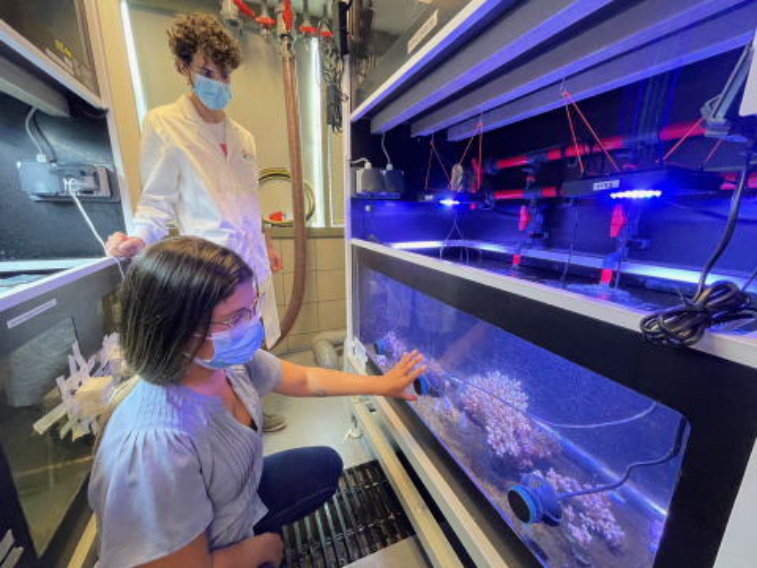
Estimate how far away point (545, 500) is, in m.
0.57
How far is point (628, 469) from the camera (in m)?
0.39
